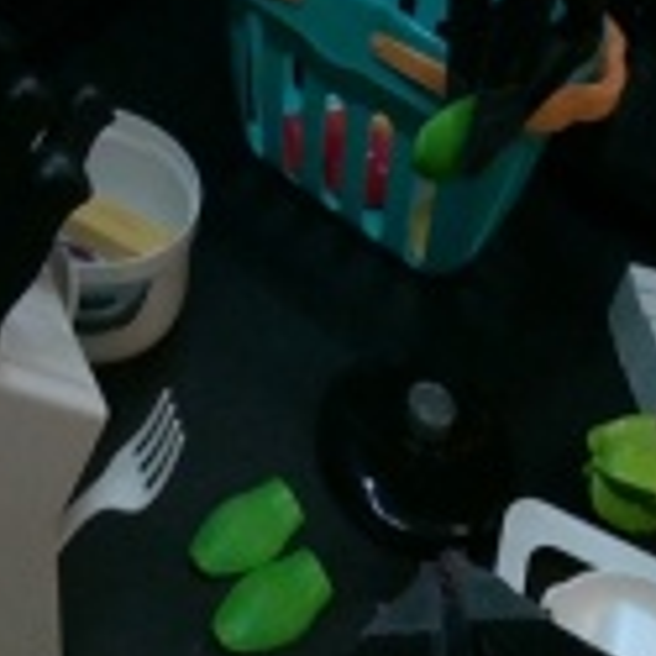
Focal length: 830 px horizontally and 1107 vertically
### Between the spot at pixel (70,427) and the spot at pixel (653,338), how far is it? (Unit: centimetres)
approx 38.0 centimetres

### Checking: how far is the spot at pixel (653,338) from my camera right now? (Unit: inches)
About 20.5 inches.

